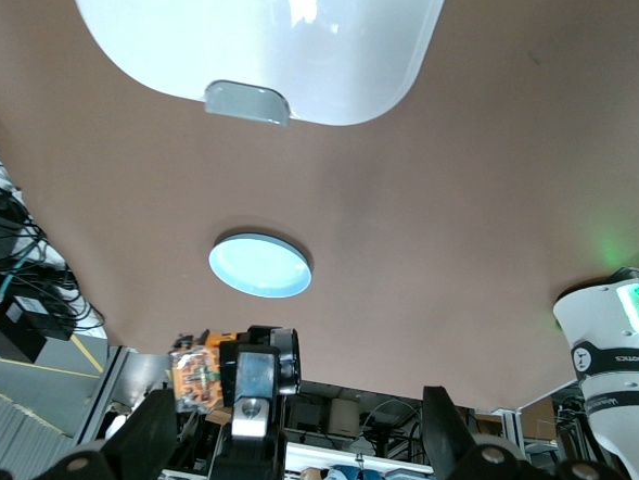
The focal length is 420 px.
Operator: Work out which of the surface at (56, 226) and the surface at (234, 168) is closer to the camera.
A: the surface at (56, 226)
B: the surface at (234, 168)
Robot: B
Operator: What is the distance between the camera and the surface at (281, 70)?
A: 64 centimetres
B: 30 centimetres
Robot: B
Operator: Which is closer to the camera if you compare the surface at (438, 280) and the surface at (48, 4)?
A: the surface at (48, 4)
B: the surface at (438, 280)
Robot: A
